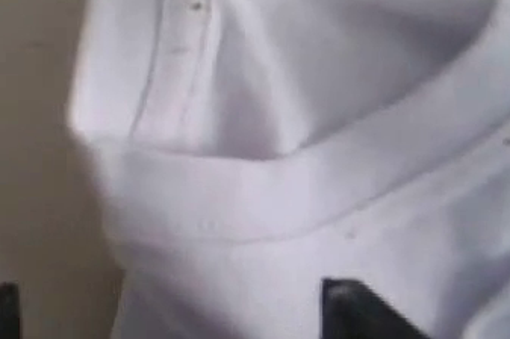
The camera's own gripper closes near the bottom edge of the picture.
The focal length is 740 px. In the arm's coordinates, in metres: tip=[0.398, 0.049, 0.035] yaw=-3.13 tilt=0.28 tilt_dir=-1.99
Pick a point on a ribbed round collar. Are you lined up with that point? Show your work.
Ribbed round collar: pixel (392, 164)
Spot straight below the gripper: (139, 250)
Error right in the image ≈ 0.065 m
Error up in the image ≈ 0.018 m
Image right, in the arm's axes = (cos(yaw), sin(yaw)) = (cos(-3.13), sin(-3.13)) = (-1.000, -0.012)
Image up, in the arm's axes = (-sin(yaw), cos(yaw)) = (0.012, -1.000)
Move = error right × image right + error up × image up = 0.065 × (-1.000, -0.012) + 0.018 × (0.012, -1.000) = (-0.065, -0.019) m
New position = tip + move = (0.398, 0.049) + (-0.065, -0.019) = (0.333, 0.030) m
Distance to move = √((-0.065)² + (-0.019)²) = 0.068 m
Lined up (within 0.02 m)? 0.068 ≥ 0.02, so no
